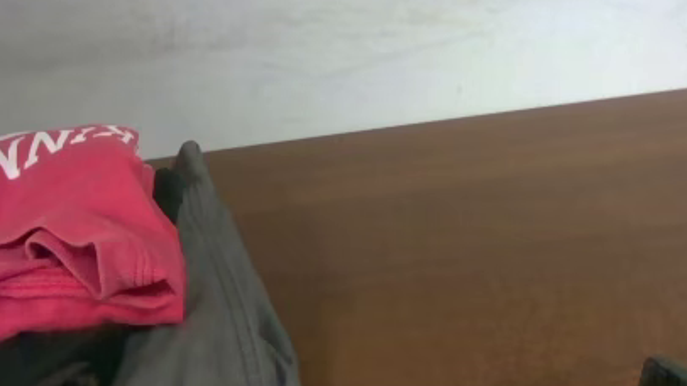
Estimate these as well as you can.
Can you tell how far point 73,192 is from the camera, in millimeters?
292 mm

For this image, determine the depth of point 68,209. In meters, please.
0.271 m

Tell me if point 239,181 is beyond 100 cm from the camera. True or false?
false

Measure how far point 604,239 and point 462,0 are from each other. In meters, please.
0.297 m

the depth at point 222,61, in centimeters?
58.5 cm

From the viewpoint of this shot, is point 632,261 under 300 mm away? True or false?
false

